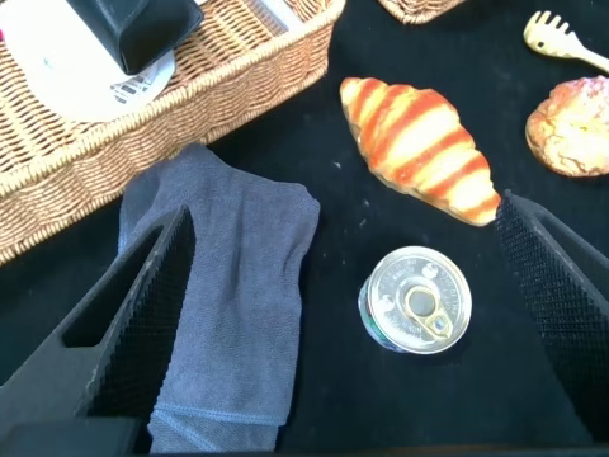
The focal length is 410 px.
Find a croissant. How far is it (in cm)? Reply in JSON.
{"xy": [419, 152], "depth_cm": 29.0}
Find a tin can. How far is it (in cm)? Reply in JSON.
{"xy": [414, 293], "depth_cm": 25.5}
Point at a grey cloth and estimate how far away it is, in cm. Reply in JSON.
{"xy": [222, 406], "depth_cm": 23.8}
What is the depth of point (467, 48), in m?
0.381
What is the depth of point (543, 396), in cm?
27.6
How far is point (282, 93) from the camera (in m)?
0.323
